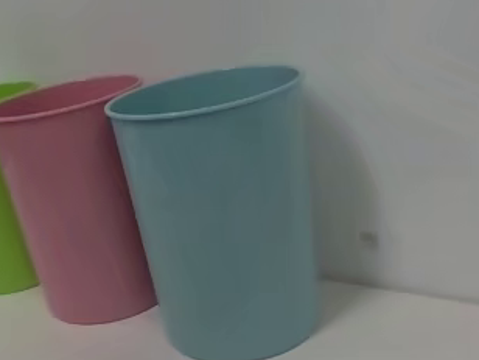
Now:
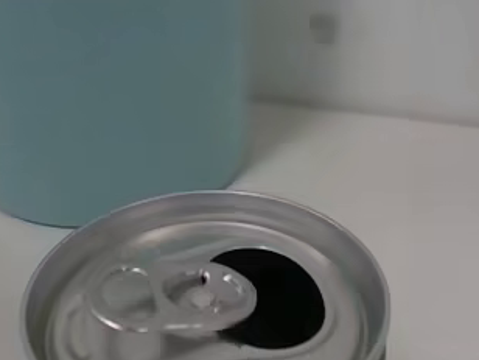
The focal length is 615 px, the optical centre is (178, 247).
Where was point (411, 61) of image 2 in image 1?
[422, 260]
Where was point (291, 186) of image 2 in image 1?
[341, 339]
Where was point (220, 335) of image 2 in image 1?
out of view
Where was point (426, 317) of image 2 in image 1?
out of view
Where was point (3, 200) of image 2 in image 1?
[178, 344]
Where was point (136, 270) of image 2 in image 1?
out of view
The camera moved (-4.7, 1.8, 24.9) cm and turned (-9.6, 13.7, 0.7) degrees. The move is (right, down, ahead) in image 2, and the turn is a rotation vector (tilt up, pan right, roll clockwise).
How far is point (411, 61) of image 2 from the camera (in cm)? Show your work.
Match in image 1: (422, 260)
Lens distortion: small
Corrected for the turn = (422, 260) rotated by (9.6, -13.7, -0.7) degrees = (265, 156)
Parallax in x = 265 - 411 = -146 px
Pixels from centre = 265 - 178 = 87 px
Depth = (focal length * move right - pixels from centre * move ahead) / parallax = (615 * (-4.7) - 87 * 24.9) / (-146) = (-2890.5 - 2166.3) / (-146) = -5056.8 / (-146) = 34.6 cm
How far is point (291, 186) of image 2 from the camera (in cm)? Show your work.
Match in image 1: (341, 339)
Lens distortion: small
Corrected for the turn = (341, 339) rotated by (9.6, -13.7, -0.7) degrees = (190, 232)
Parallax in x = 190 - 291 = -101 px
Pixels from centre = 190 - 178 = 12 px
Depth = (focal length * move right - pixels from centre * move ahead) / parallax = (615 * (-4.7) - 12 * 24.9) / (-101) = (-2890.5 - 298.8) / (-101) = -3189.3 / (-101) = 31.6 cm
